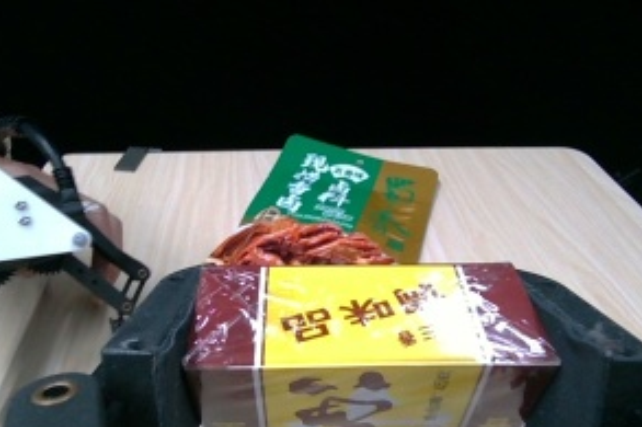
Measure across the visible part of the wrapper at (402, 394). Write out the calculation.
Actual size: about 5.8 cm
Endpoints: (198, 397), (540, 392)
Apparent size = sqrt((540 - 198)^2 + (397 - 392)^2) = 342 px
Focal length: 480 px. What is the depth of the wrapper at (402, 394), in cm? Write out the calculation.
Distance from the camera = focal length * actual size / apparent size = 480 * 5.8 / 342 = 8.1 cm
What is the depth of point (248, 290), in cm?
8.7
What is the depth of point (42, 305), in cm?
34.7
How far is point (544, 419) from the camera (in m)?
0.082
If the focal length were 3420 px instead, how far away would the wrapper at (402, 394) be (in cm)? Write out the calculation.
Distance from the camera = focal length * actual size / apparent size = 3420 * 5.8 / 342 = 58.0 cm
